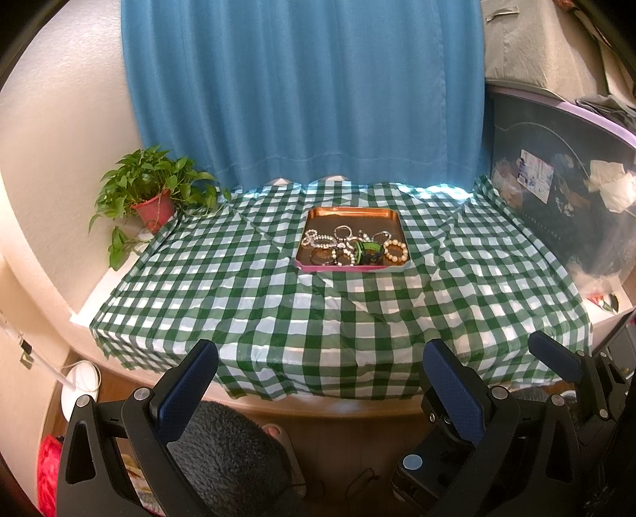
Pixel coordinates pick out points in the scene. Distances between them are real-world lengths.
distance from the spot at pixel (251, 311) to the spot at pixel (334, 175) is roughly 621mm
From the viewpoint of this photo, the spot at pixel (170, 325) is 429mm away.
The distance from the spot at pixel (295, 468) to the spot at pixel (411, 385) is 488mm.
